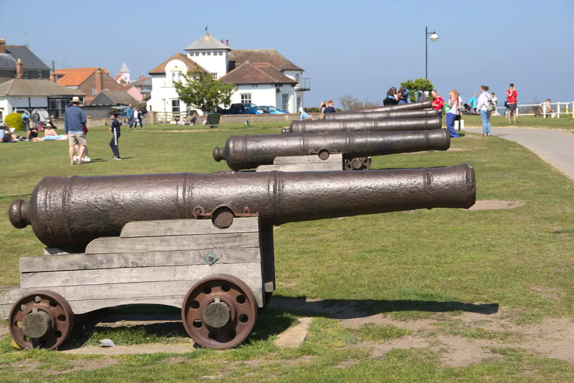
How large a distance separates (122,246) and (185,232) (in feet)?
1.61

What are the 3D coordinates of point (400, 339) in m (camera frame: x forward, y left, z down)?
(5.27, -0.86, 1.11)

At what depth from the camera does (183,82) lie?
74688 millimetres

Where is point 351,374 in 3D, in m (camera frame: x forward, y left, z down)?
(4.46, -0.41, 1.17)

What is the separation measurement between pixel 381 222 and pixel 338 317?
4.43 m

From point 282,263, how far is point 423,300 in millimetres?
2226

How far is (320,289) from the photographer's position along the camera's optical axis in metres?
6.80

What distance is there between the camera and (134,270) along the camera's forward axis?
523 centimetres

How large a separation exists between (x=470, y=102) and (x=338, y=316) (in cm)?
3295

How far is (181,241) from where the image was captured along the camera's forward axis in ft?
17.0

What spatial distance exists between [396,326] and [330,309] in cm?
75

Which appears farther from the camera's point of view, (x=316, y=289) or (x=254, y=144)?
(x=254, y=144)

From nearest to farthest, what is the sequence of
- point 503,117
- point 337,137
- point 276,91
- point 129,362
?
1. point 129,362
2. point 337,137
3. point 503,117
4. point 276,91

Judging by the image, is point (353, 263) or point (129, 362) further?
point (353, 263)

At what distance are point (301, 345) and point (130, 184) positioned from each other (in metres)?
1.78

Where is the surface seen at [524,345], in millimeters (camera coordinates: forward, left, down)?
(4996, -1700, 1104)

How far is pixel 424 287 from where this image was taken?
6652 mm

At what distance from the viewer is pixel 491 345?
5023mm

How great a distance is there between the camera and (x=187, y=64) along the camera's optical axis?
261ft

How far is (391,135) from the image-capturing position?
12.4 m

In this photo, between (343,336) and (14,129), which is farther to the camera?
(14,129)

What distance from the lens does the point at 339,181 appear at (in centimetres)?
542

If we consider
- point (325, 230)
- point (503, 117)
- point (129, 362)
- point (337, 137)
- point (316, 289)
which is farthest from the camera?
point (503, 117)
